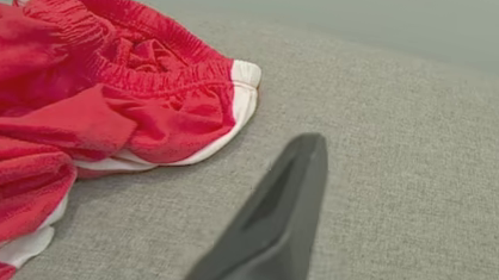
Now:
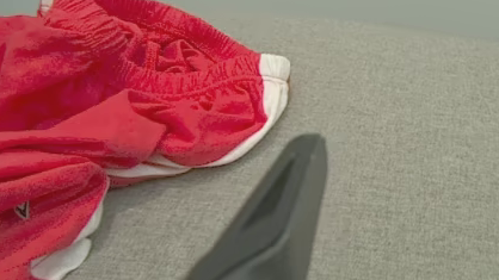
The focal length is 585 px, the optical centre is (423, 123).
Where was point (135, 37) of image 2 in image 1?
[109, 33]
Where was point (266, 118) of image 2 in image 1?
[234, 122]
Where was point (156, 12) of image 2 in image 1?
[132, 11]
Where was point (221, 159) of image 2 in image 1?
[187, 158]
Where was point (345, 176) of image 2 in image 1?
hidden
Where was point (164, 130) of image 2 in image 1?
[134, 126]
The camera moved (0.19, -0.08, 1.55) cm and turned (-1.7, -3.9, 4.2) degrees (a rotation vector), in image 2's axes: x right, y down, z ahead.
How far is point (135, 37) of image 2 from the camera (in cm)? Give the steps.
In image 1: (109, 33)
Lens distortion: small
With the camera's turn undone = (109, 33) rotated by (1.7, 3.9, -4.2) degrees = (151, 40)
Shift in x = 151 - 135 = 16 px
Pixels from centre = 151 - 423 = -272 px
Depth = (focal length × move right - pixels from centre × move ahead) / shift = (585 × 0.19 - (-272) × 1.55) / 16 = (111.15 - (-421.6)) / 16 = 532.75 / 16 = 33.3 cm
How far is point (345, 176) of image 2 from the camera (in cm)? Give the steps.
In image 1: hidden, so can't triangulate
Depth ≈ 28.2 cm
